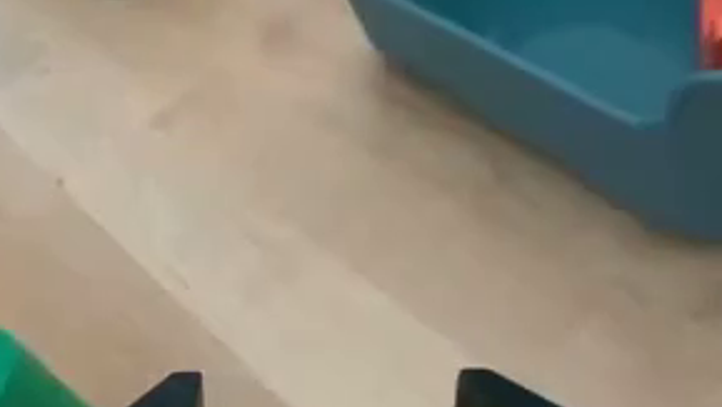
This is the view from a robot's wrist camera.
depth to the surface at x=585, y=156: 248mm
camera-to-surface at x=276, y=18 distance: 366mm
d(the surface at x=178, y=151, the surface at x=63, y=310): 81mm
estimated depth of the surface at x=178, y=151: 323mm
